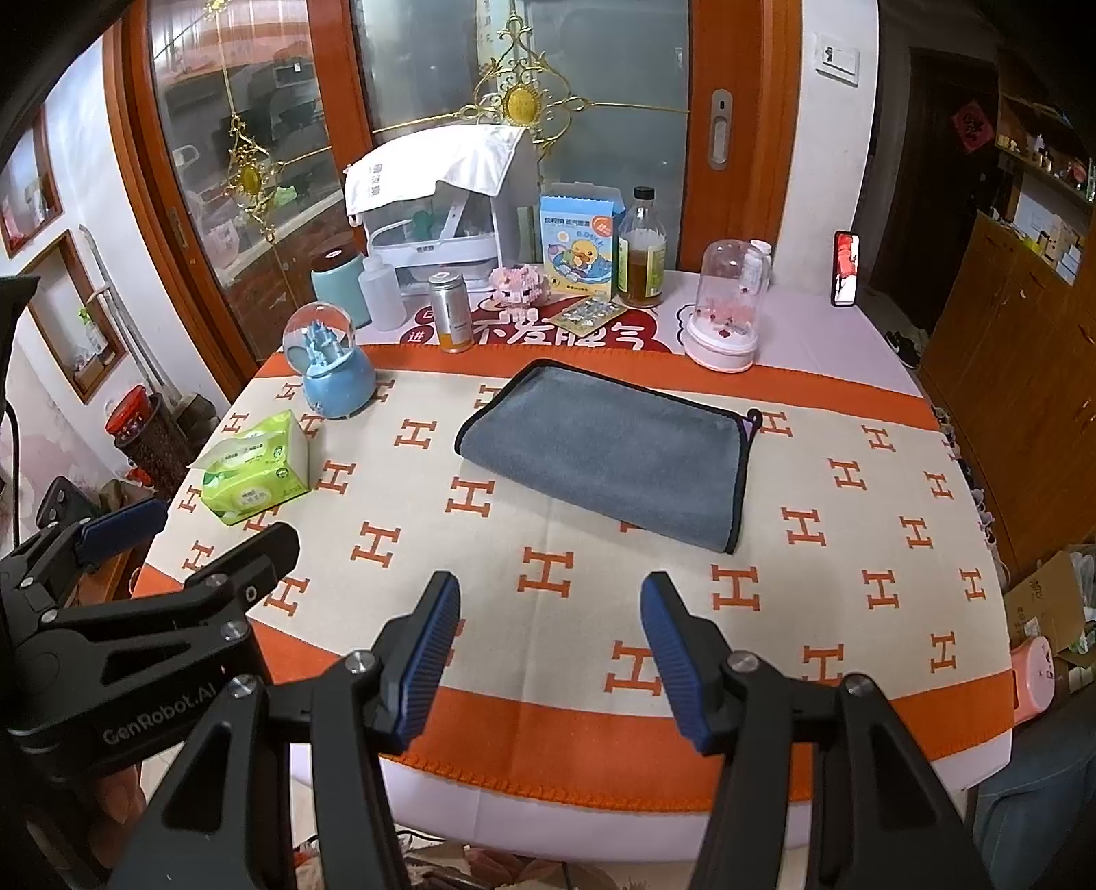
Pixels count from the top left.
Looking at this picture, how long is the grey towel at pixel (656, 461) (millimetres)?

Somewhere around 301 millimetres.

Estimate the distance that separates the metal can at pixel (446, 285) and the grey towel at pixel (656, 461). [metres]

Roughly 0.353 metres.

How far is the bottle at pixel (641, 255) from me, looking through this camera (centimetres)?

Close to 56.4 centimetres.

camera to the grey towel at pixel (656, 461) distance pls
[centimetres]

Estimated at 42.8 centimetres.

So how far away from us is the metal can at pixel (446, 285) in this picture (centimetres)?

51.1 centimetres from the camera.

